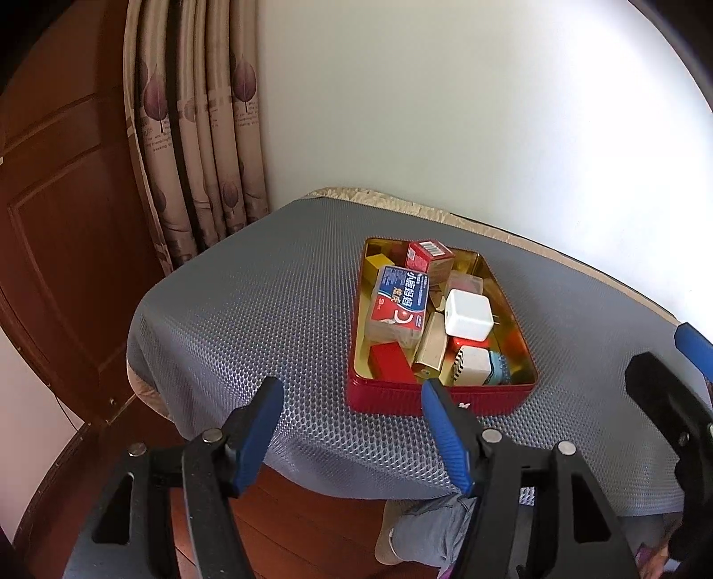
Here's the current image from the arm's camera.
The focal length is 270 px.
### When the white charger cube at pixel 467,314 is dragged toward the photo's centre, which side of it leads, left or right?
Left.

### Pushed sideways the long way to the frame's border, which border does the white charger cube at pixel 467,314 hit, left or right?
Left.

